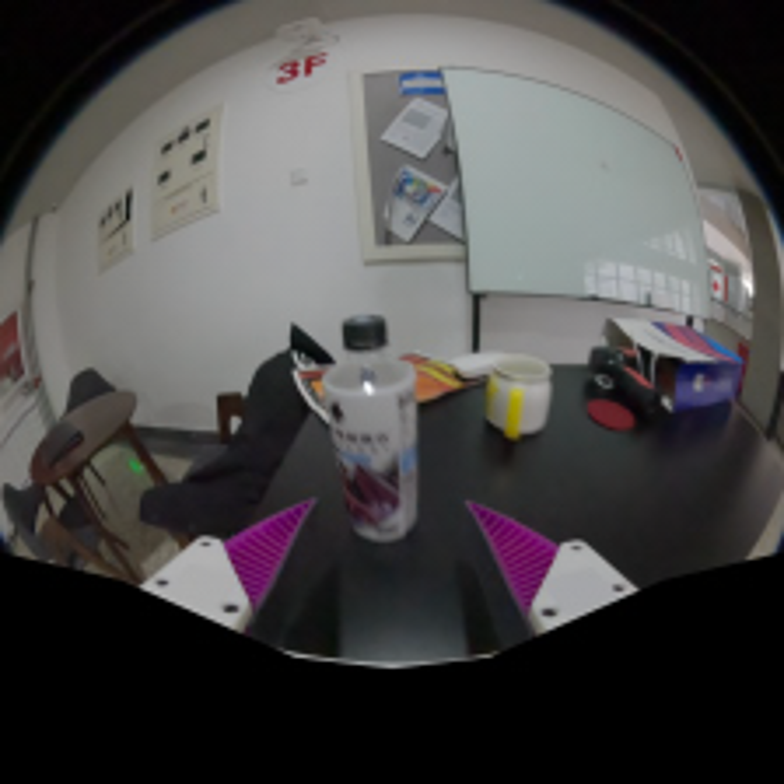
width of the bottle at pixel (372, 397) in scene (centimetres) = 5.8
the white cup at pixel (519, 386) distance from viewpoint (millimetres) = 356
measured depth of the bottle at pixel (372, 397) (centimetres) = 19.0
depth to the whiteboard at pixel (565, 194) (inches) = 26.8
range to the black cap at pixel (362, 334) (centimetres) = 18.6
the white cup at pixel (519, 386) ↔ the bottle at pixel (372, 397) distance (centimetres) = 23.7
